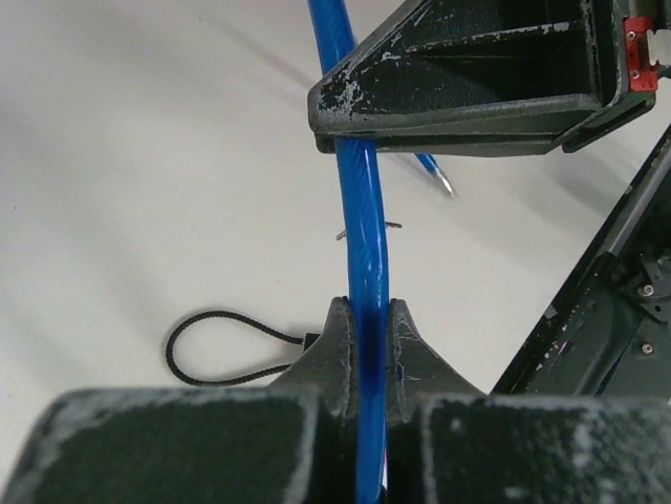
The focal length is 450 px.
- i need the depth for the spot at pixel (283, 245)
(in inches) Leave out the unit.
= 16.1
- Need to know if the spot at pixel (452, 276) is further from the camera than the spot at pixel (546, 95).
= Yes
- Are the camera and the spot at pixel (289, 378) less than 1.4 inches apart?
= No
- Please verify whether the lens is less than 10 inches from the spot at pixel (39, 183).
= No
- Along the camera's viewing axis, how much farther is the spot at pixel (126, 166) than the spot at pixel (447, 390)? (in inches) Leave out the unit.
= 13.7
